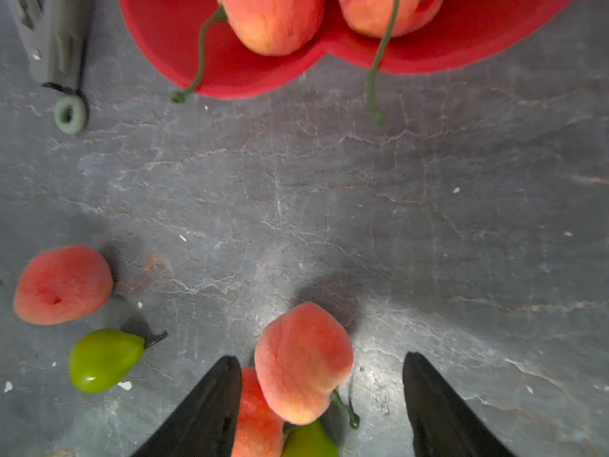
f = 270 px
the depth move for the glossy green pear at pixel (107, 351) to reach the red fruit bowl at pixel (497, 7), relative to the camera, is closer
As the camera sees it, getting the red fruit bowl at pixel (497, 7) to the peach at pixel (303, 353) takes a move of 58mm to the left, 108mm down and 30mm forward.
In this photo, the way the red fruit bowl at pixel (497, 7) must go, left or right, to reach the glossy green pear is left.
